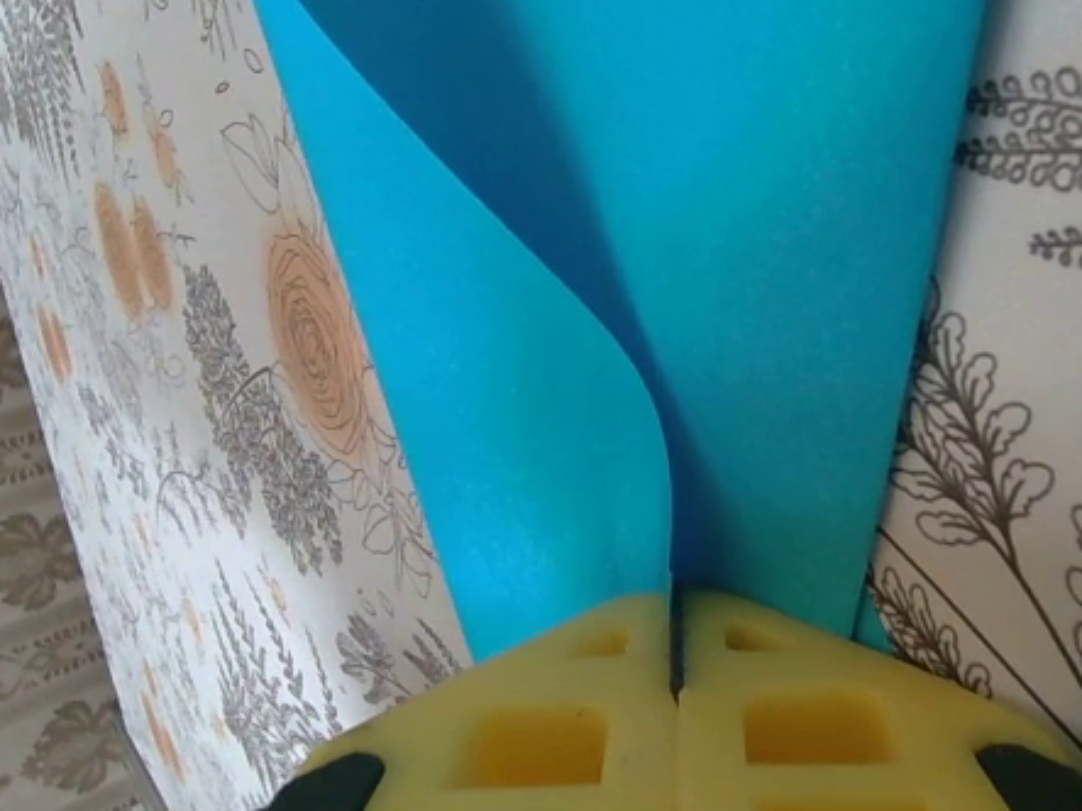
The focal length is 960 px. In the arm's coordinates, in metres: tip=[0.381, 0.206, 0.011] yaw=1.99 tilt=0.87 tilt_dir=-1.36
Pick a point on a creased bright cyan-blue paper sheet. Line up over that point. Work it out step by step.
Creased bright cyan-blue paper sheet: at (624, 37)
Going straight down, the gripper lands at: (700, 626)
Error right in the picture ≈ 0.001 m
Error up in the picture ≈ 0.058 m
Picture right, in the arm's axes = (cos(yaw), sin(yaw)) = (cos(1.99), sin(1.99)) = (-0.407, 0.913)
Picture up, in the arm's axes = (-sin(yaw), cos(yaw)) = (-0.913, -0.407)
Move = error right × picture right + error up × picture up = 0.001 × (-0.407, 0.913) + 0.058 × (-0.913, -0.407) = (-0.053, -0.023) m
Goal = tip + move = (0.381, 0.206) + (-0.053, -0.023) = (0.328, 0.183) m
Distance to move = √((-0.053)² + (-0.023)²) = 0.058 m
Lined up before the move (within 0.02 m)? 0.058 ≥ 0.02, so no
